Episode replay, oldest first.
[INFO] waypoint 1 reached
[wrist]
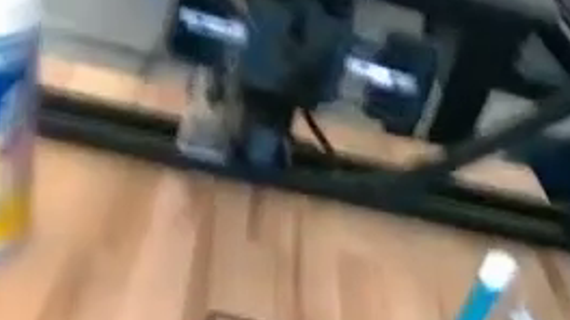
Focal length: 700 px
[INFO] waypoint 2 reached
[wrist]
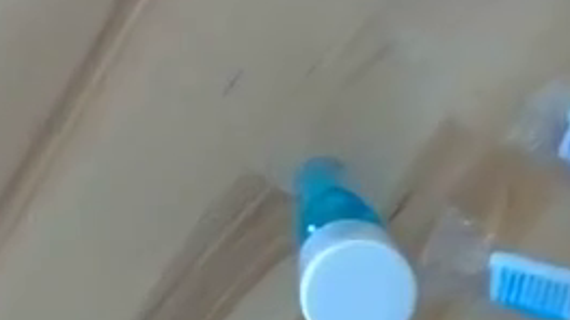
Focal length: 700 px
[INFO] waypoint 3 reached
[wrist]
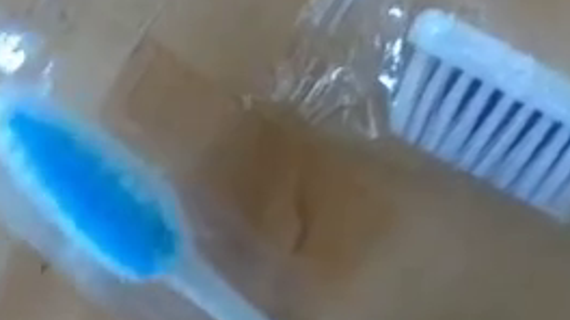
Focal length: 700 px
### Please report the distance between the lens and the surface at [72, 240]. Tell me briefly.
It's about 3.7 in away.

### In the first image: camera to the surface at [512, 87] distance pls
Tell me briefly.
42.1 in.

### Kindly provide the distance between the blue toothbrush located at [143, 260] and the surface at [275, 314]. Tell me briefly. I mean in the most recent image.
That's roughly 0.8 in.

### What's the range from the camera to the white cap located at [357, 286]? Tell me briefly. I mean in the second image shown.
It's 5.1 in away.

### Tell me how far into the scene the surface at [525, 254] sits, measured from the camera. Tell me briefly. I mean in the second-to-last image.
8.6 in from the camera.

